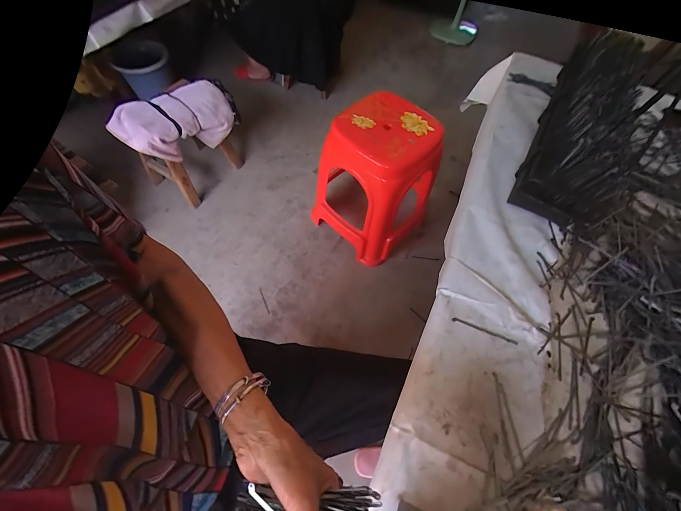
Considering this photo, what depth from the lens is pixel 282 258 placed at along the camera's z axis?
120.2 cm

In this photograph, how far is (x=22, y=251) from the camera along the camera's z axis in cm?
18.6

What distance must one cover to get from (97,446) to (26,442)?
0.060 metres

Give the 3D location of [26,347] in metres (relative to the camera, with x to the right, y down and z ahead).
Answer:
(-0.181, 0.053, 0.170)

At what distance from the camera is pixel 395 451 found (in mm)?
396

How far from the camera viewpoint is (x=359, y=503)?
0.852 feet

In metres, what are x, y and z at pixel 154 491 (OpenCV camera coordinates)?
(-0.186, 0.237, 0.294)

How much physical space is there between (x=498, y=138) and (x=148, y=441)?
0.800 metres

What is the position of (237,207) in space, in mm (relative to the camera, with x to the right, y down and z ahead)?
(-460, -216, 1319)

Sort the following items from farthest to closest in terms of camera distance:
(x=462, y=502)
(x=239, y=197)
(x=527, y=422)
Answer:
(x=239, y=197) → (x=527, y=422) → (x=462, y=502)

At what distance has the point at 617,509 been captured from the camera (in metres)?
0.376

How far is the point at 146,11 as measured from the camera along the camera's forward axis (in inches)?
44.38

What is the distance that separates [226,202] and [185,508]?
1.188m

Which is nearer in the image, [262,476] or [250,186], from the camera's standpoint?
[262,476]

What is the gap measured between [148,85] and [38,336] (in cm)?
176.2

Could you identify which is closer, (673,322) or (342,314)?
(673,322)

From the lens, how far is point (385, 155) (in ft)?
2.663

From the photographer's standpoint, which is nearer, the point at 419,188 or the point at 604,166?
the point at 604,166

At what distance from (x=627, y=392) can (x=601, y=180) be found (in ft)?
1.106

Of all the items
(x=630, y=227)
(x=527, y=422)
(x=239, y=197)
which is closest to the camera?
(x=527, y=422)

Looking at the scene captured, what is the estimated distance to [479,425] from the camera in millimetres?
416

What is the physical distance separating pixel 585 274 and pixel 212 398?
1.997 feet

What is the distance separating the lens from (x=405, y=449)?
15.57 inches
